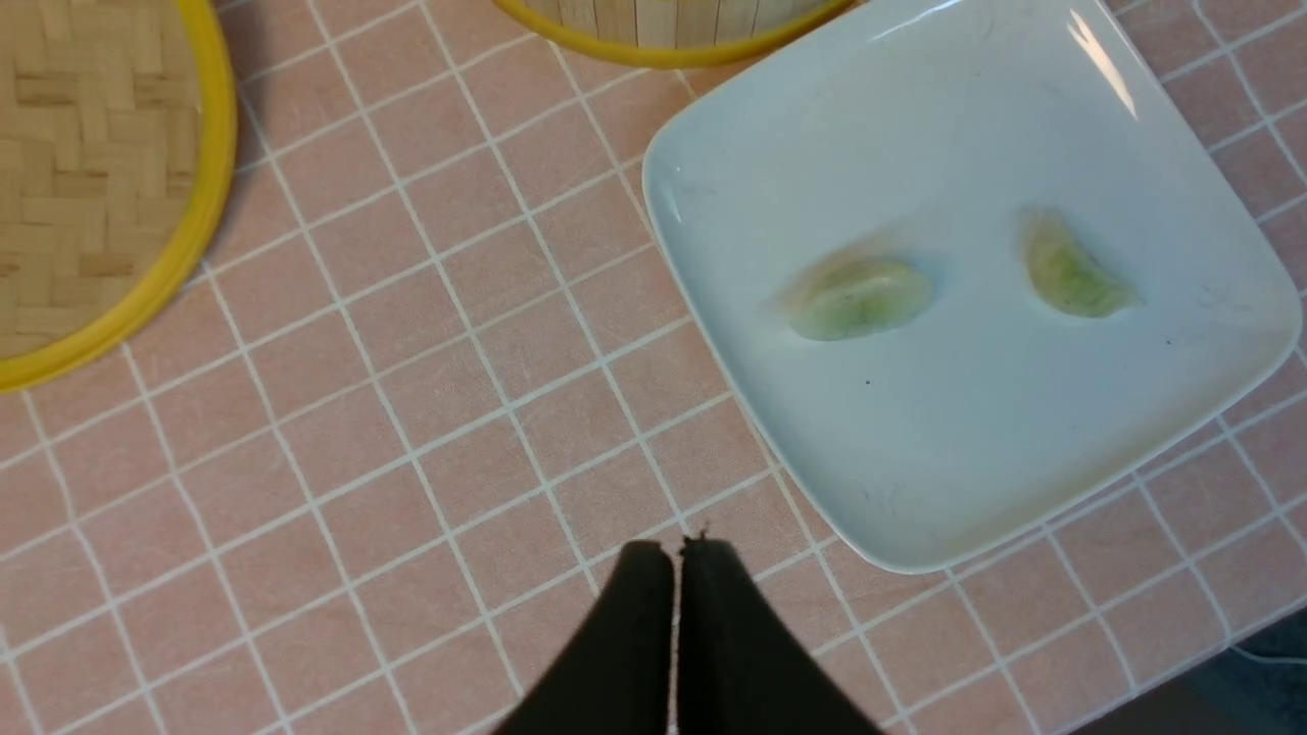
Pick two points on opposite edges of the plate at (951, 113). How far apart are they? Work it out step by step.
Physical size ≈ 23.8 cm
Opposite edges: (739, 394), (1182, 120)
Size in pixels = √((1182 − 739)² + (394 − 120)²) = 521 px
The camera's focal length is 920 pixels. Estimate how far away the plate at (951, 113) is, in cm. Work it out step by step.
Distance from the camera = focal length × physical size / size in pixels = 920 × 23.8 / 521 = 42.0 cm
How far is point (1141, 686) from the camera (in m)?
0.41
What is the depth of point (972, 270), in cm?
42.5
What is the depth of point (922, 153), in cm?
43.2
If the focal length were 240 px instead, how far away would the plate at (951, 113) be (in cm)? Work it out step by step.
Distance from the camera = focal length × physical size / size in pixels = 240 × 23.8 / 521 = 11.0 cm
